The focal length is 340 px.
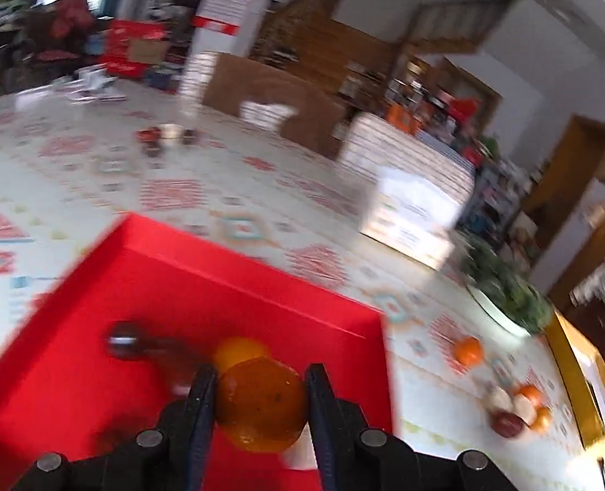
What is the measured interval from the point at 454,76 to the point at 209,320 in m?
5.050

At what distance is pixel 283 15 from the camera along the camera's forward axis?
309.0 cm

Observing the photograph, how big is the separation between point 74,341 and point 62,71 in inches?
135.04

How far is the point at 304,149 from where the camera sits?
72.7 centimetres

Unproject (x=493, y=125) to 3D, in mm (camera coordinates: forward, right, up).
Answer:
(4169, 2801, 1798)

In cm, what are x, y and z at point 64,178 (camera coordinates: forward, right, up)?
(30.6, -26.0, 8.4)

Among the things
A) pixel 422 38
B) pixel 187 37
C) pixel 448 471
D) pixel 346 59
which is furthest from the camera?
pixel 422 38

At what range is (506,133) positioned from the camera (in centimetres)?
413.1

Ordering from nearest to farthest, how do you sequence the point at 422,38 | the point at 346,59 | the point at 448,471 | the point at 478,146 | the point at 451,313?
the point at 448,471 < the point at 451,313 < the point at 478,146 < the point at 346,59 < the point at 422,38

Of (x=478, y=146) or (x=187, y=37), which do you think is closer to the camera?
(x=187, y=37)

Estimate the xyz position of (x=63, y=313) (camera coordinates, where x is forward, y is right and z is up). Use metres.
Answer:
(0.177, -0.154, -0.041)

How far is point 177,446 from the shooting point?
66mm

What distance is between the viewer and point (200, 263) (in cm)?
26.7

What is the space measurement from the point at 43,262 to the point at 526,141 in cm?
520.2

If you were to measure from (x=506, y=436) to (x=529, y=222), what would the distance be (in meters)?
3.894

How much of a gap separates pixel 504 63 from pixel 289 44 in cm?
301.4

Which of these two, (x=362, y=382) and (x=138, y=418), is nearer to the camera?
(x=138, y=418)

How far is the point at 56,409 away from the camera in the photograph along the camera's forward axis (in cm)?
13.2

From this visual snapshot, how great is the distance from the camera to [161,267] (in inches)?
10.20

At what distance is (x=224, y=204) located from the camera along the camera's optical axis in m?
0.390

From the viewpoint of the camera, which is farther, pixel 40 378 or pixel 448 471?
pixel 40 378

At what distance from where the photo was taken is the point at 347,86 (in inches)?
128.22

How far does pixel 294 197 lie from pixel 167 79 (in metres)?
2.423
